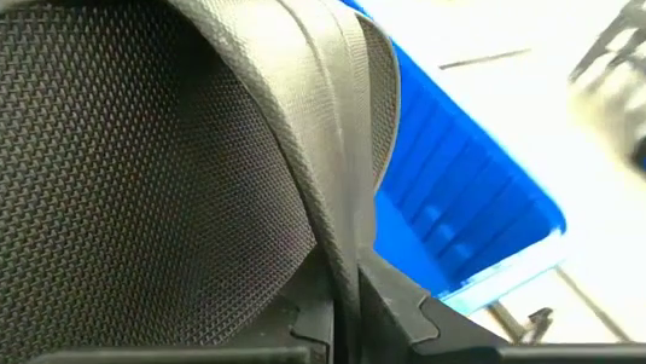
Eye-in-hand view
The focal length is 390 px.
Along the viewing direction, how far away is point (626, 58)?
around 2711 mm
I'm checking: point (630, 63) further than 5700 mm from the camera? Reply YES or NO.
NO
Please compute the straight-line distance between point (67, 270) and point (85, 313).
around 14 mm
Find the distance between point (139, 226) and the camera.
around 112 mm
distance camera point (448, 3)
around 3191 mm
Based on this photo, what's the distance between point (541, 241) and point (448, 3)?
around 3261 mm
